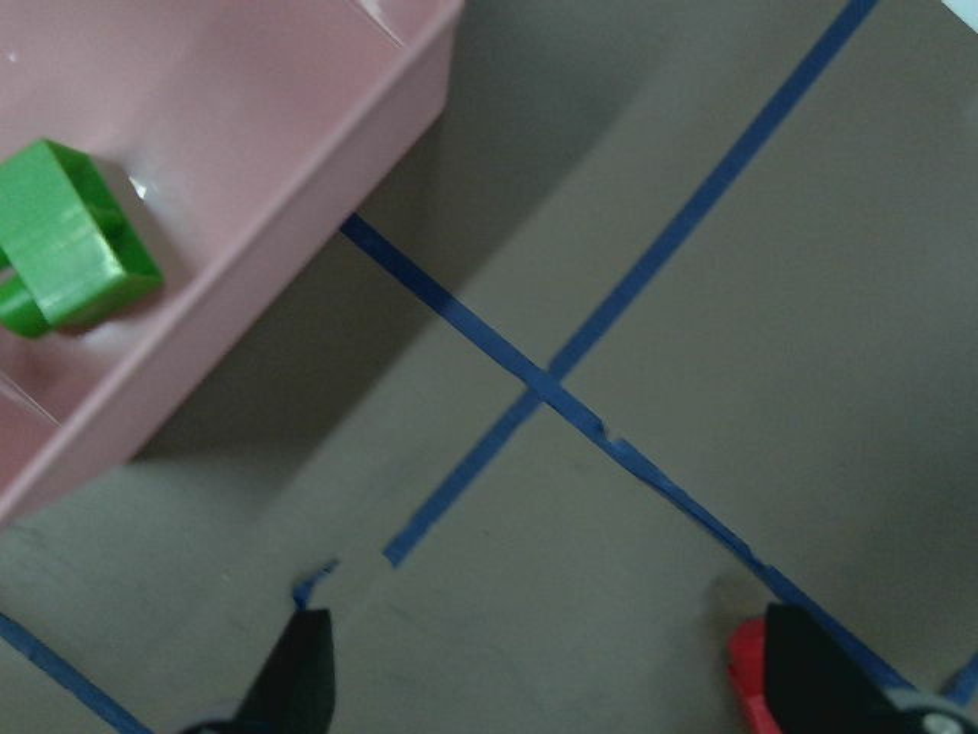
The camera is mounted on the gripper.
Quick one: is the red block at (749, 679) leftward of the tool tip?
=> no
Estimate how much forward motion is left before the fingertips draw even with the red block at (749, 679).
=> 12.5 centimetres more.
